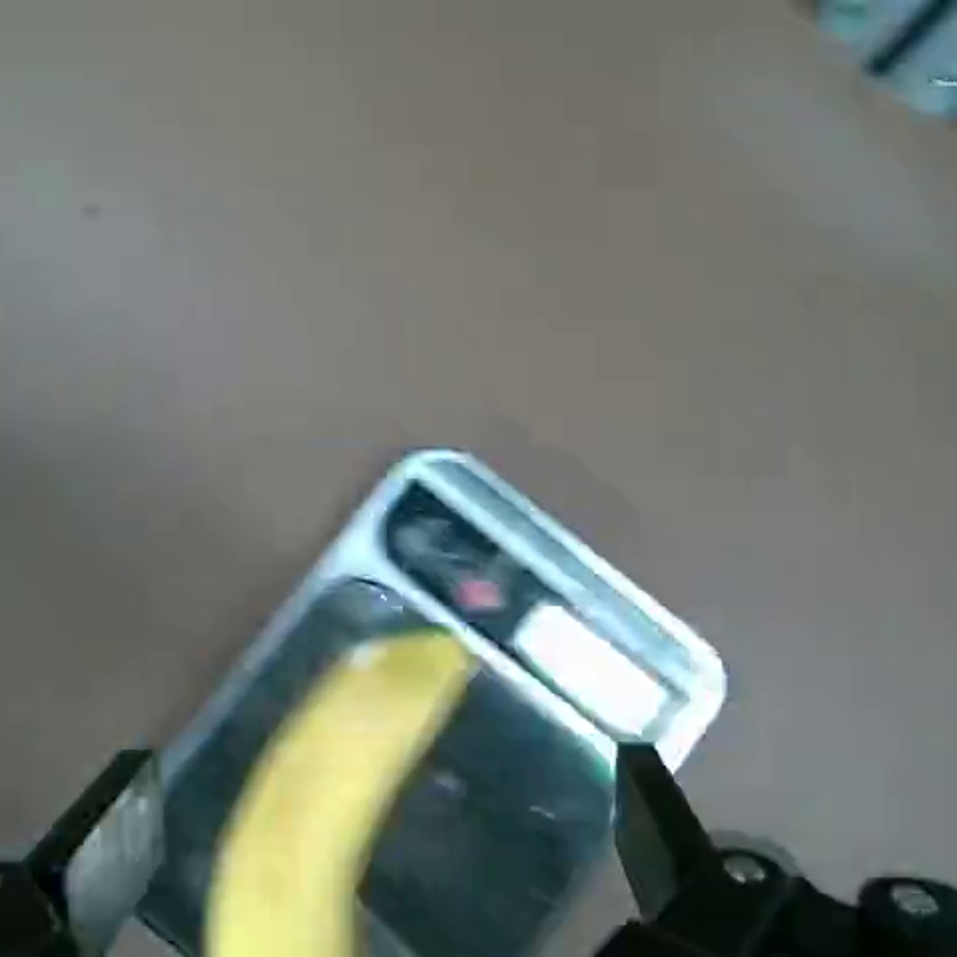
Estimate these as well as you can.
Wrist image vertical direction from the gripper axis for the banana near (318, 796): Down
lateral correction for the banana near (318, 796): Left
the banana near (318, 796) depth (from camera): 27.1 cm
